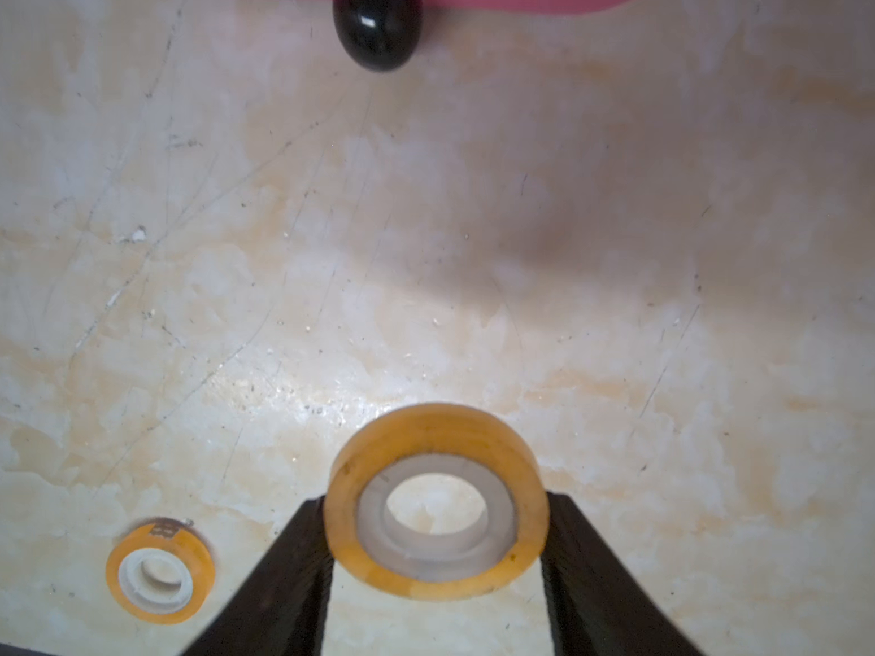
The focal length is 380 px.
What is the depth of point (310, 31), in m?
0.160
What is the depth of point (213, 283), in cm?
18.2
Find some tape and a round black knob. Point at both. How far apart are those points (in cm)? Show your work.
Tape: at (456, 440), depth ≈ 8.2 cm
Round black knob: at (377, 5), depth ≈ 12.7 cm
Offset in the image plane ≈ 12.4 cm
Depth offset = 12.7 - 8.2 = 4.5 cm
Distance = √(offset in the image plane² + depth offset²) = √(12.4² + 4.5²) = 13.2 cm
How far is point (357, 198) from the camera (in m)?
0.173
